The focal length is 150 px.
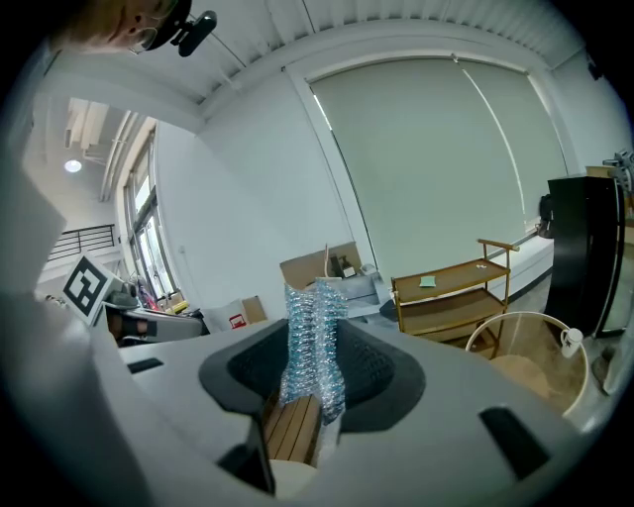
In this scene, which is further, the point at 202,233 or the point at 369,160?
the point at 202,233

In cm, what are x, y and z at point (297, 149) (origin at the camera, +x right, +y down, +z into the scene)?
(-12.7, -75.9, 100.3)

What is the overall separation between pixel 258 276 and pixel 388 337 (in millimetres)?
1323

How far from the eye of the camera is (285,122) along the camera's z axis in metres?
0.98

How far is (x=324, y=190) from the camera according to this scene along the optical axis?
1010 mm

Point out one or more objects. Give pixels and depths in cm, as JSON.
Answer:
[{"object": "scrubber", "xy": [313, 342], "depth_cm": 10.4}]

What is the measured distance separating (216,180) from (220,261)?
0.81 metres

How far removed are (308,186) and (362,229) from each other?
485mm

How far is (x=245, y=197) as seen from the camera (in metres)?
1.18

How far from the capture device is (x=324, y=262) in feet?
3.49

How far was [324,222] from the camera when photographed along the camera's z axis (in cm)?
104.5

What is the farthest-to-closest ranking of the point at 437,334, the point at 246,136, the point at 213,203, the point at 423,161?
1. the point at 213,203
2. the point at 246,136
3. the point at 423,161
4. the point at 437,334

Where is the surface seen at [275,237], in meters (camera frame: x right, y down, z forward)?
(-0.306, -0.098, 1.158)

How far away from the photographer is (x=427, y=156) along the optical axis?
0.90 m

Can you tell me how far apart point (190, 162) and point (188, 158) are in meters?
0.09

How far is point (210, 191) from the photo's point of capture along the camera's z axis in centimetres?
126.9

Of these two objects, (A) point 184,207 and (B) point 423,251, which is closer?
(B) point 423,251

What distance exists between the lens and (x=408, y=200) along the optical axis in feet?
3.29
